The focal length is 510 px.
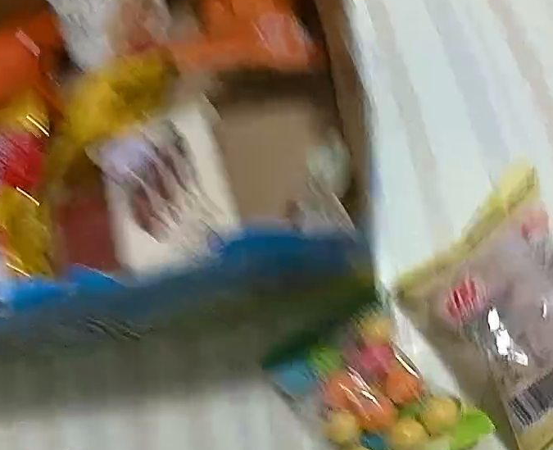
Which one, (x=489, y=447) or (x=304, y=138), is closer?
(x=489, y=447)

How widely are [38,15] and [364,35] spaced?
23.1cm

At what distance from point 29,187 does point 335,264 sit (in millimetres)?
215

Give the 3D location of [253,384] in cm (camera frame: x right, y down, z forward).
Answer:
(-1.2, 8.0, 24.7)

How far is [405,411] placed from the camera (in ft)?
0.69

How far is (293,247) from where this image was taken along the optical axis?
5.97 inches

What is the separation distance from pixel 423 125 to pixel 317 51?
0.237ft

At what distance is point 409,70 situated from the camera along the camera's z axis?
29.5 cm

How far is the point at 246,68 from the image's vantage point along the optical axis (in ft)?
0.89

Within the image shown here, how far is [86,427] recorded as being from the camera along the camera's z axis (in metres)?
0.26

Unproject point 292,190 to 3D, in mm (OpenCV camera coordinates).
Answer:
(8, -19, 272)

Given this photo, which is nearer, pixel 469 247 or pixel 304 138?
pixel 469 247

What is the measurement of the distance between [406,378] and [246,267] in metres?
0.10

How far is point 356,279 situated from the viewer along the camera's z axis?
0.668 feet

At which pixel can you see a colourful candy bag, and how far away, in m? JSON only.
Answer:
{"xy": [378, 413], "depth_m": 0.211}

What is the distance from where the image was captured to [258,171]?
0.28 metres

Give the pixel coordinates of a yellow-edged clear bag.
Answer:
(529,311)

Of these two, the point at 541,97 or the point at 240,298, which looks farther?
the point at 541,97

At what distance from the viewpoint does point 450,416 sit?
20.5cm
